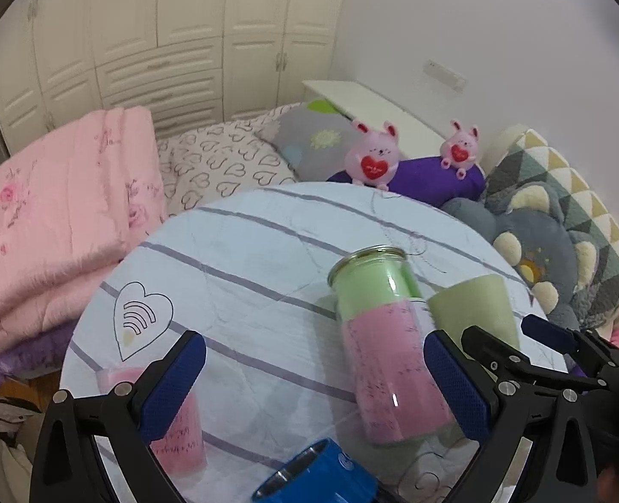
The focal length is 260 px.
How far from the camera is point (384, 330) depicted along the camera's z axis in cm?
14.6

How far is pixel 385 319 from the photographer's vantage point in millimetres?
150

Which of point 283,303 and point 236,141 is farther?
point 236,141

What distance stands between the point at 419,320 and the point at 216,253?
179 millimetres

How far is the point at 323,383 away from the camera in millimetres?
176

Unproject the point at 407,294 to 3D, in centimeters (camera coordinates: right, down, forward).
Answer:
(6.4, 2.8, 16.2)

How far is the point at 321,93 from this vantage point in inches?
46.59

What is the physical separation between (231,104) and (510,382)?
1852 millimetres

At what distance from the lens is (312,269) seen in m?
0.235

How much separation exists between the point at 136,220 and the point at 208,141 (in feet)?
2.249

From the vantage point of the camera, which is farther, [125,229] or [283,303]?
[125,229]

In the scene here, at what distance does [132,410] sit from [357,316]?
13.3 cm

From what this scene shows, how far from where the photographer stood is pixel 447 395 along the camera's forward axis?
79 millimetres

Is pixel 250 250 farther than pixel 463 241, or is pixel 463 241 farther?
pixel 463 241

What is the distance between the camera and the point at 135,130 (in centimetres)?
78.3

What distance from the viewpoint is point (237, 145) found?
1082mm

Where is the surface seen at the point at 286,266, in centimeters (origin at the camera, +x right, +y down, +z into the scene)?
(-2.0, 1.3, 23.3)

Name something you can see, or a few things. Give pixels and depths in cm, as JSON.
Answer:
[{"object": "striped round bench", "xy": [242, 275], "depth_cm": 22.2}]
